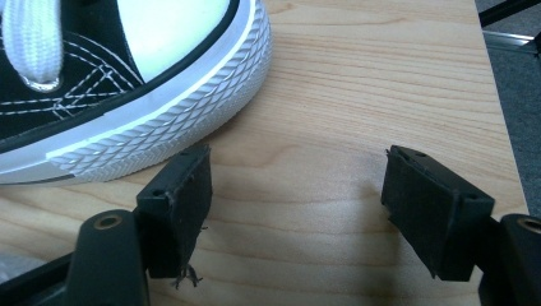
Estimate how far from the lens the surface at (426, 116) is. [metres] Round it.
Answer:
Roughly 0.12 metres
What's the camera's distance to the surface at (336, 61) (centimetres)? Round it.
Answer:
Roughly 14 centimetres
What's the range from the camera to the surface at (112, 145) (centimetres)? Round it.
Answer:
Roughly 9 centimetres
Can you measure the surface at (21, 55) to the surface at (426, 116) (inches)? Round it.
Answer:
Roughly 6 inches
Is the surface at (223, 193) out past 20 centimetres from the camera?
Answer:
No
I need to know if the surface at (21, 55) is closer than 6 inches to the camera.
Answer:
Yes
